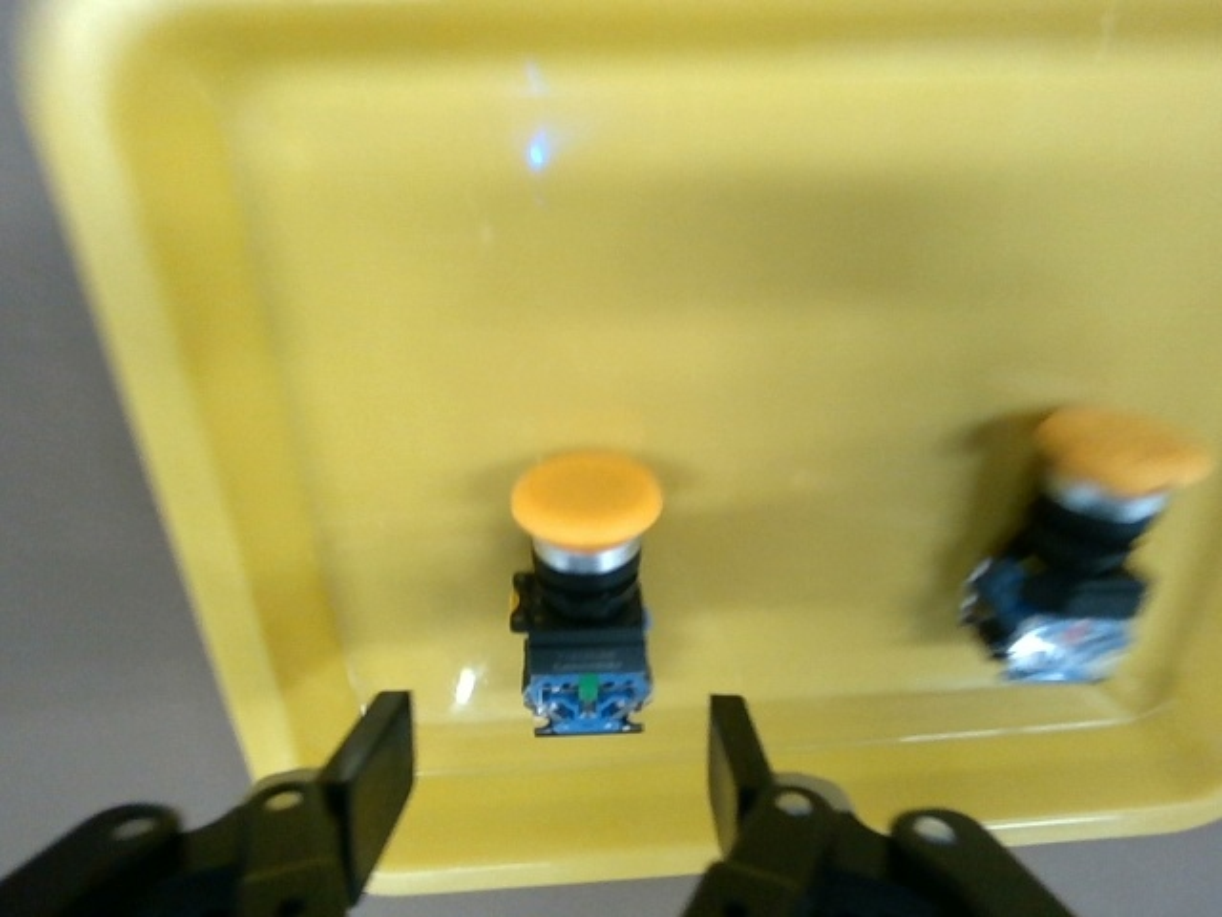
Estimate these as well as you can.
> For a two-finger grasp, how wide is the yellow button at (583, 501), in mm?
~37 mm.
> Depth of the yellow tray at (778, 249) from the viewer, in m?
~0.186 m.
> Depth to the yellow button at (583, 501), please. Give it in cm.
~18.6 cm.
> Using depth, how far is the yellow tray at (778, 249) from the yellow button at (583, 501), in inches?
~3.2 in.
